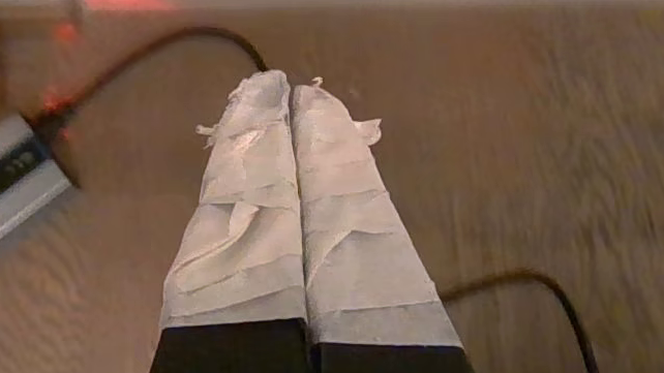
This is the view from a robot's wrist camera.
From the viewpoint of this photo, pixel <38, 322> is 0.683 m away.
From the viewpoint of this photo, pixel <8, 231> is 0.655 m away.
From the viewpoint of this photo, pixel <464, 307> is 0.755 m away.
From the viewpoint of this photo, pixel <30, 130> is 0.662 m away.
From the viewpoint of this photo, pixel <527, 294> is 0.768 m away.
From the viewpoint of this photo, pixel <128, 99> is 0.737 m away.
